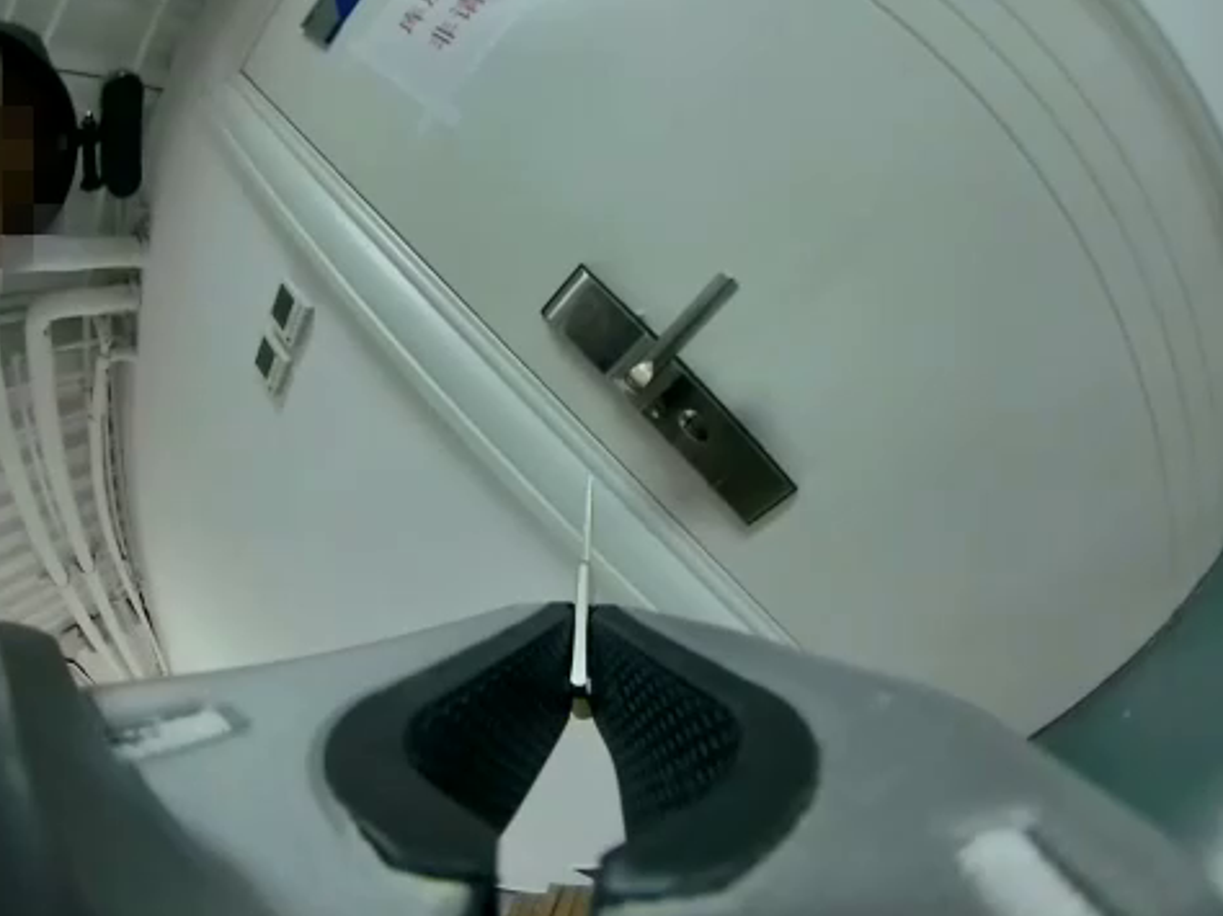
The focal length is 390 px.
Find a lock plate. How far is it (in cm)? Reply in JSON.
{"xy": [586, 313], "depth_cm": 39.3}
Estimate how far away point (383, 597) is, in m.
0.60
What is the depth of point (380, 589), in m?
0.60
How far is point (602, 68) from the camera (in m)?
0.33
